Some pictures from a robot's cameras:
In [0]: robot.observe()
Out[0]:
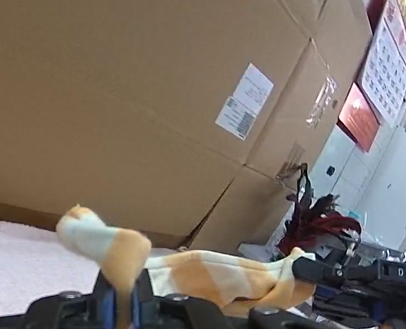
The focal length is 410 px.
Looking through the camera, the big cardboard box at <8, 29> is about 29.7 centimetres away.
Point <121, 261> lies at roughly 12.1 centimetres from the camera.
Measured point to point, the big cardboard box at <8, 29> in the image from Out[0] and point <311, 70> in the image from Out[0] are 49.8 centimetres apart.
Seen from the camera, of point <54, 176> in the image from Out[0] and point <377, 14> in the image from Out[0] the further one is point <377, 14> in the image from Out[0].
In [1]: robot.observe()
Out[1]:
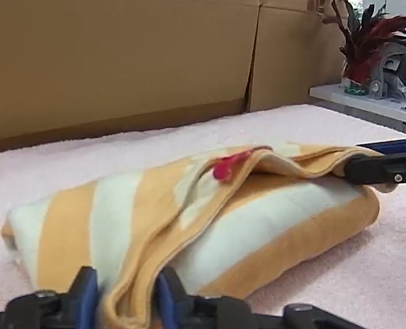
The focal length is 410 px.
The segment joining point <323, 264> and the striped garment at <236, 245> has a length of 9.4 centimetres.
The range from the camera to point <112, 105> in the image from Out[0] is 41.1 centimetres.
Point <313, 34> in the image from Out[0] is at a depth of 61.8 centimetres.
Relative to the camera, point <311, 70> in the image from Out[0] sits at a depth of 66.0 centimetres.
